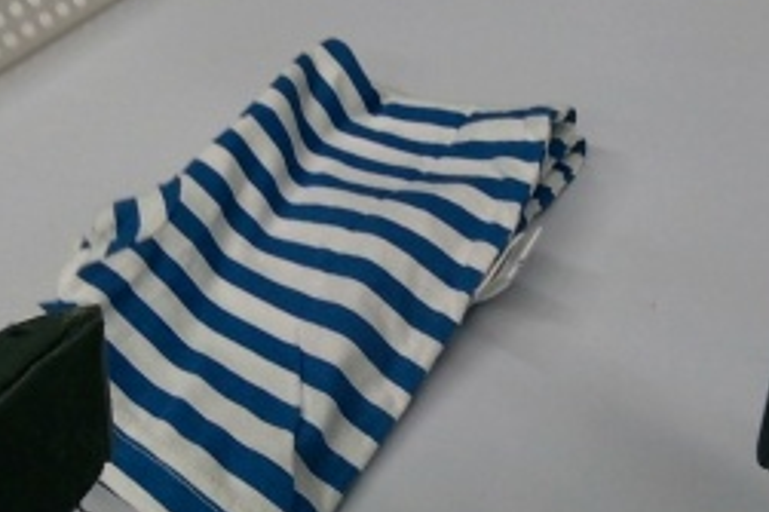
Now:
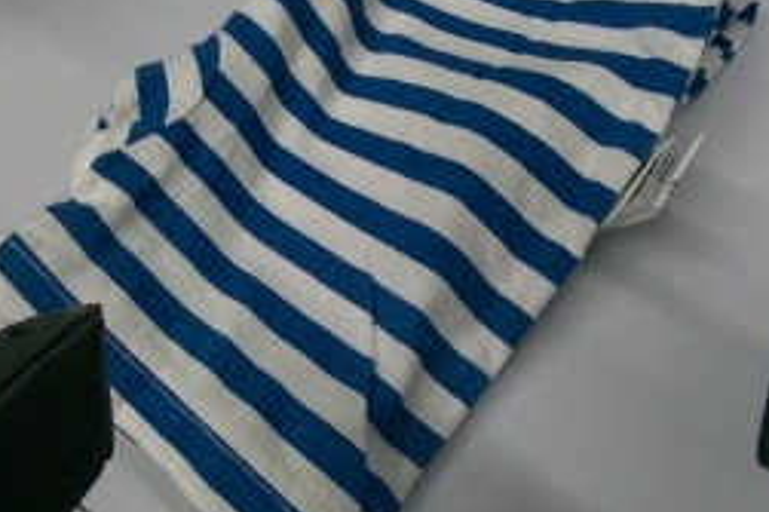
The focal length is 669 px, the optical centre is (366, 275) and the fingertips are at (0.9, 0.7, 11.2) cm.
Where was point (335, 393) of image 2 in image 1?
[268, 434]
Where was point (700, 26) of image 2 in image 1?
[536, 154]
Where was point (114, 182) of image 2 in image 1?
[95, 285]
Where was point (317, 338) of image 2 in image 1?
[254, 395]
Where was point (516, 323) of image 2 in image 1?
[412, 374]
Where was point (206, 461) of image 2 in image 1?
[165, 491]
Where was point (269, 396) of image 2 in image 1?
[216, 439]
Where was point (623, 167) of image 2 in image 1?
[487, 254]
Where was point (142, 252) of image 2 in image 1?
[115, 339]
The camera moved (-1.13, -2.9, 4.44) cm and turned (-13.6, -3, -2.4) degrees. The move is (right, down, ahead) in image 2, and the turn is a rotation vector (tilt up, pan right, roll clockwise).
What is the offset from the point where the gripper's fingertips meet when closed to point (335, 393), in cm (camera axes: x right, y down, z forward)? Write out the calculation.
In image 1: (268, 434)
Lens distortion: small
Corrected for the turn = (268, 434) rotated by (13.6, 3, 2.4) degrees = (303, 268)
Disparity in y = 268 - 393 = -125 px
Pixels from centre = 268 - 275 = -7 px
Depth = (focal length * move down - pixels from centre * move ahead) / disparity = (669 * (-2.9) - (-7) * 4.44) / (-125) = (-1940.1 - (-31.08)) / (-125) = -1909.02 / (-125) = 15.3 cm
Right of the camera = (x - centre x) * depth / focal length = (335 - 366) * 15.3 / 669 = -0.7 cm
Down from the camera = (y - centre y) * depth / focal length = (393 - 275) * 15.3 / 669 = 2.7 cm
From the fingertips = (right, down, depth) - fingertips = (-0.7, 2.7, 15.3) - (0.9, 0.7, 11.2) = (-1.6, 2.0, 4.1) cm
Would the fingertips close on that exact spot? no
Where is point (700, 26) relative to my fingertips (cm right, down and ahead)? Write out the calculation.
In image 1: (536, 154)
Lens distortion: small
Corrected for the turn = (536, 154) rotated by (13.6, 3, 2.4) degrees = (597, -15)
Disparity in x = 597 - 700 = -103 px
Pixels from centre = 597 - 366 = 231 px
Depth = (focal length * move right - pixels from centre * move ahead) / disparity = (669 * (-1.13) - 231 * 4.44) / (-103) = (-755.97 - 1025.64) / (-103) = -1781.61 / (-103) = 17.3 cm
Right of the camera ~ 8.7 cm
Down from the camera ~ -6.6 cm
From the fingertips = (right, down, depth) - fingertips = (8.7, -6.6, 17.3) - (0.9, 0.7, 11.2) = (7.8, -7.3, 6.1) cm
Would the fingertips close on that exact spot? no
